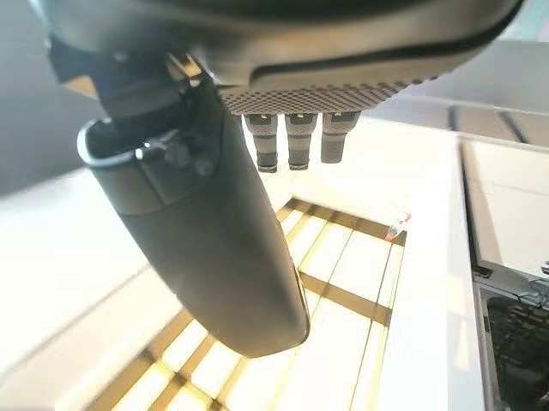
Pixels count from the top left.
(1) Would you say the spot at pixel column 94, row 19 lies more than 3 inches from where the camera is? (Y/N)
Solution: N
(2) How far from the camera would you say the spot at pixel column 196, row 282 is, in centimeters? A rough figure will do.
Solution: Approx. 7 centimeters
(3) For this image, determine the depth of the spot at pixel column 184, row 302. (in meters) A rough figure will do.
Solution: Approx. 0.08 meters
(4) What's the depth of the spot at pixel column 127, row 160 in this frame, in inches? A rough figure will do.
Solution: Approx. 2 inches
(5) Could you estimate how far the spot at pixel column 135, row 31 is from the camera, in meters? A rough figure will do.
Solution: Approx. 0.04 meters
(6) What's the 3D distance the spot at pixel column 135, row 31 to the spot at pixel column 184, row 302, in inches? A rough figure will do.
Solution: Approx. 3 inches
